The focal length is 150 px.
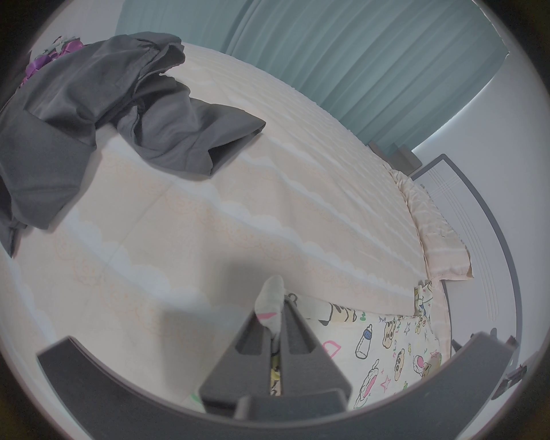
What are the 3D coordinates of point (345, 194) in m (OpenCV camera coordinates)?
(0.124, -0.044, 0.244)

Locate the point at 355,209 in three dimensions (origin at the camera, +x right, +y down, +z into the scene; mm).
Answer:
(143, -19, 241)

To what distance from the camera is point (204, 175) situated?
12.4 centimetres

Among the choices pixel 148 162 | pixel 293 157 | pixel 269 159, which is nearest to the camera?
pixel 148 162

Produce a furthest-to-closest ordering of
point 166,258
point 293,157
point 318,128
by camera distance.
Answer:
point 318,128, point 293,157, point 166,258

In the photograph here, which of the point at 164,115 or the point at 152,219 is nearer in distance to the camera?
the point at 152,219

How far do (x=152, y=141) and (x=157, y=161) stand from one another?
31mm

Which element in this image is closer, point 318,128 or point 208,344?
point 208,344

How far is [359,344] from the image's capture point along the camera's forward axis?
4.50 inches

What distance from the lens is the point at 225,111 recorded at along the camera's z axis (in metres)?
0.142

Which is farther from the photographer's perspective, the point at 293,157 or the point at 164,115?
the point at 293,157

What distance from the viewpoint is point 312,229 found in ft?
0.523

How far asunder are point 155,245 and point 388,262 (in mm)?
327

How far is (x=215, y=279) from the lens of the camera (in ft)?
0.296

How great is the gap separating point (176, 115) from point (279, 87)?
600 mm

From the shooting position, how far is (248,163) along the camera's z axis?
6.27 inches

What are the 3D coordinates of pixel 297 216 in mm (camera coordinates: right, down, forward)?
(25, -4, 157)

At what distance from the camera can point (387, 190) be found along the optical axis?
49.3cm

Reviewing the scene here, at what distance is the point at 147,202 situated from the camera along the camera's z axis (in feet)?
0.292

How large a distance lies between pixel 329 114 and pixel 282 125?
2.354 feet

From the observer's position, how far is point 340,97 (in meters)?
0.865

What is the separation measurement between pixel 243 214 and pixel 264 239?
2.8cm

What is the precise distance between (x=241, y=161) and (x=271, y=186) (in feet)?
0.146
